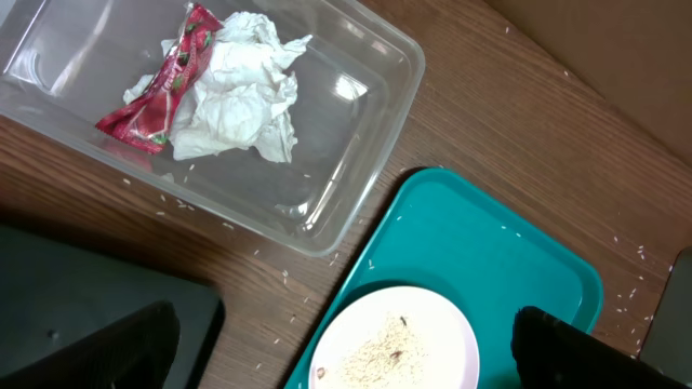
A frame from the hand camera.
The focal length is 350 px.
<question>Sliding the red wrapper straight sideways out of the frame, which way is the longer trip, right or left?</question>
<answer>Right.</answer>
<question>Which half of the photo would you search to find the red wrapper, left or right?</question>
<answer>Left.</answer>
